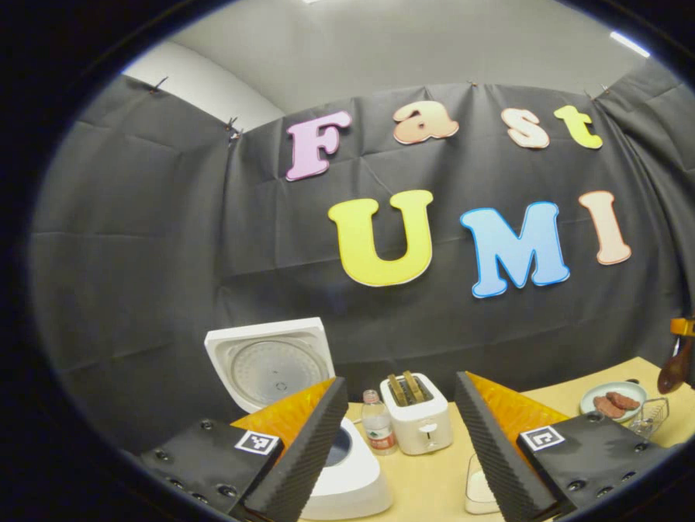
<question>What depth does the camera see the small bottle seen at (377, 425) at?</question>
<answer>18.3 inches.</answer>
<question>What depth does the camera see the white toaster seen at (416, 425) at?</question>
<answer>16.3 inches.</answer>
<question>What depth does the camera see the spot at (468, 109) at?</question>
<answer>29.5 inches.</answer>
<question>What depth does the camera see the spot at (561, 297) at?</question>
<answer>21.9 inches.</answer>
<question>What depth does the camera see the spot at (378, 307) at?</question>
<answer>31.3 inches.</answer>
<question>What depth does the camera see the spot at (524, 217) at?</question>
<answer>25.4 inches.</answer>
